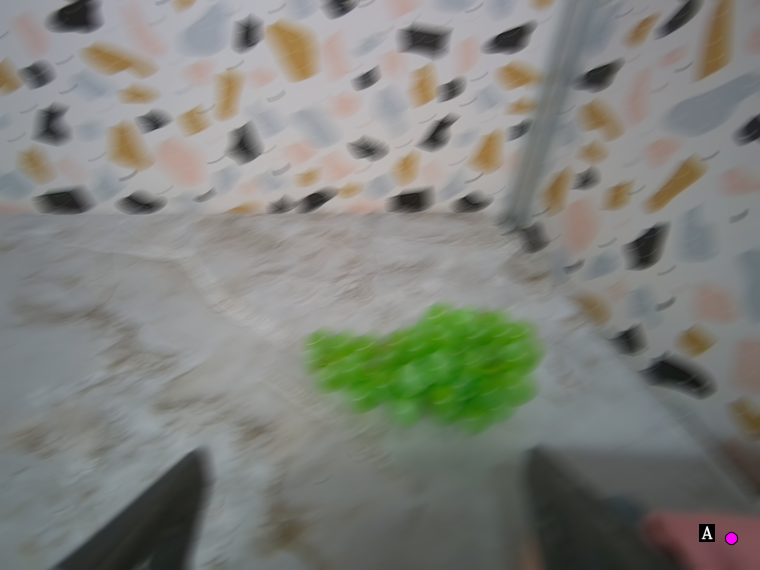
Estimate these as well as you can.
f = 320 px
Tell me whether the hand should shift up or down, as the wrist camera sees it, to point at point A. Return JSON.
{"answer": "down"}
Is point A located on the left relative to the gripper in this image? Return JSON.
{"answer": false}
